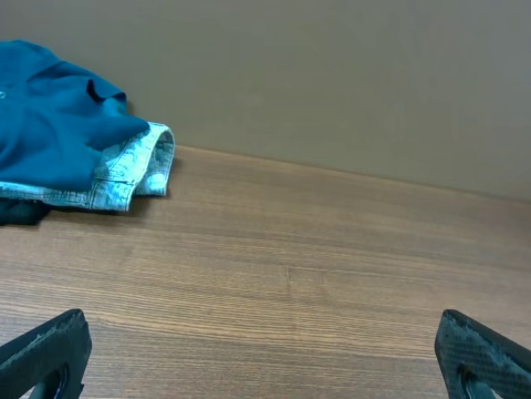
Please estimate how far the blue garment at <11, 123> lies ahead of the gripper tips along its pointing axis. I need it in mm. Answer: 311 mm
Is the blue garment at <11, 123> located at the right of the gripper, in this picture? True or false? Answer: false
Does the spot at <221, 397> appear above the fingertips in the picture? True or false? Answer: false
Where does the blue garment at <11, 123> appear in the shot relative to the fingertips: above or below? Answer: above
